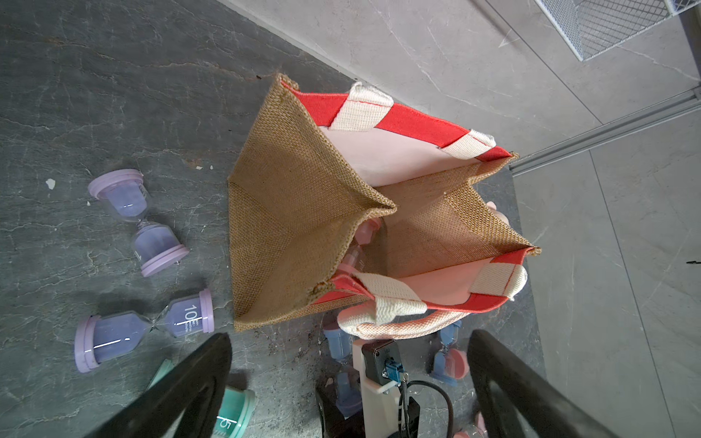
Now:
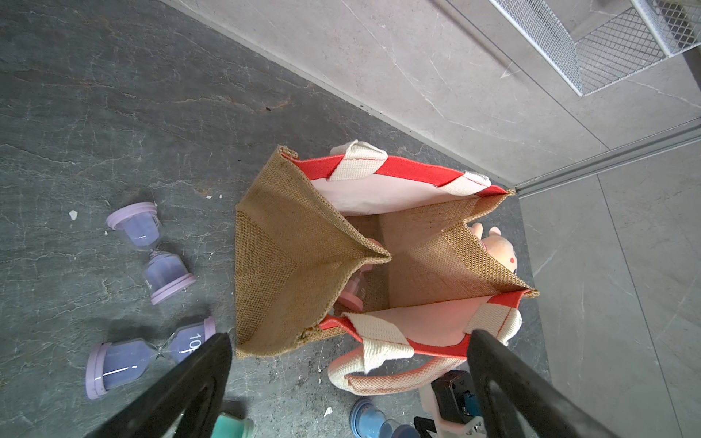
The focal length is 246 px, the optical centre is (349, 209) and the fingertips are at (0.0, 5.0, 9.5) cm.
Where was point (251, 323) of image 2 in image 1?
[249, 296]
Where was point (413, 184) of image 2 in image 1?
[416, 145]
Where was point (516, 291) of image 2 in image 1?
[519, 250]
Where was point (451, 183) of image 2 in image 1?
[455, 143]
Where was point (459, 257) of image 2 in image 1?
[461, 219]
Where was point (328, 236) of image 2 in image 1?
[328, 194]
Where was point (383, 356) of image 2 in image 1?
[396, 312]
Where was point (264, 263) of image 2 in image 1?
[260, 234]
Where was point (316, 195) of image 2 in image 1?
[318, 137]
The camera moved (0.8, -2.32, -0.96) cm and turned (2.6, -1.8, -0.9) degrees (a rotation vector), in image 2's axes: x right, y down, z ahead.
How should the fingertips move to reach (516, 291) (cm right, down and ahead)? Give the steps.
In image 1: (519, 250)
Lens distortion: small, but non-square pixels can throw off triangulation
Depth ≈ 23.7 cm
Right of the camera ≈ 16.1 cm
Down from the camera ≈ 7.4 cm
From the fingertips = (right, down, depth) − fingertips = (16.1, 7.4, 23.7) − (0.0, 5.0, 9.5) = (16.1, 2.4, 14.2) cm
Would the fingertips close on that exact spot? no
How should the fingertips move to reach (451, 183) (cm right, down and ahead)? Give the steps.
In image 1: (455, 143)
Lens distortion: small
Corrected for the turn = (455, 143) rotated by (-2.6, 1.8, 0.9) degrees = (464, 156)
Disparity in y = 156 − 183 = -27 px
Pixels from centre = 156 − 209 = -53 px
Depth = (focal length × move down − pixels from centre × move ahead) ÷ disparity = (246 × (-2.32) − (-53) × (-0.96)) ÷ (-27) = (-570.72 − 50.88) ÷ (-27) = -621.6 ÷ (-27) = 23.0 cm
Right of the camera = (x − centre x) × depth ÷ focal length = (451 − 349) × 23.0 ÷ 246 = 9.5 cm
Down from the camera = (y − centre y) × depth ÷ focal length = (183 − 209) × 23.0 ÷ 246 = -2.4 cm
From the fingertips = (right, down, depth) − fingertips = (9.5, -2.4, 23.0) − (0.0, 5.0, 9.5) = (9.5, -7.4, 13.5) cm
Would the fingertips close on that exact spot? no
